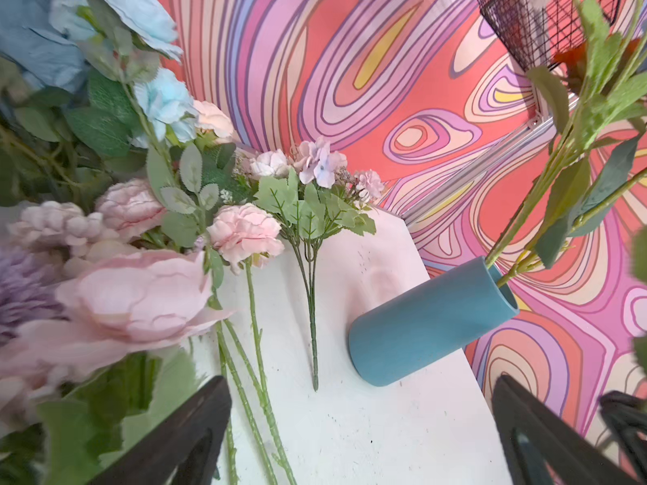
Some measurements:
fingertips → the blue vase at 405,334: 25.5 cm.
wrist-cam TCP alignment to the green leaf at 96,125: Left by 19.5 cm / up by 6.8 cm.
Euclidean distance to the long green stem at 222,344 from fingertips: 20.4 cm.
depth to the green leaf at 96,125: 20.1 cm.
